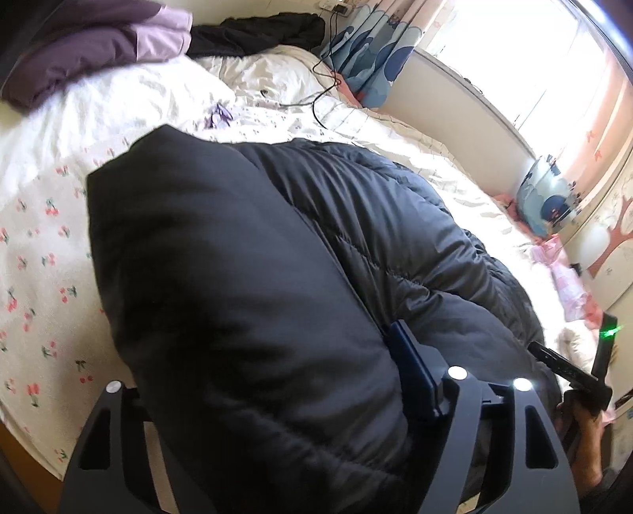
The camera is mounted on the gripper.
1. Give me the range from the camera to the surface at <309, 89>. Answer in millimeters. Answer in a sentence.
The z-distance from the camera to the surface at <309, 89> is 618 millimeters.
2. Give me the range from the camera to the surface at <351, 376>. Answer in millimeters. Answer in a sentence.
The z-distance from the camera to the surface at <351, 376> is 69 millimeters.
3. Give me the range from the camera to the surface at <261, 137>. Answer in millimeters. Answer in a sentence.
The z-distance from the camera to the surface at <261, 137> is 378 millimeters.
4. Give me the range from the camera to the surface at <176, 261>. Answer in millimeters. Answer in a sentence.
The z-distance from the camera to the surface at <176, 261> is 64 millimeters.
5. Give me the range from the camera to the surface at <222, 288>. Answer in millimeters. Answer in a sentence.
The z-distance from the camera to the surface at <222, 288> is 65 millimeters.
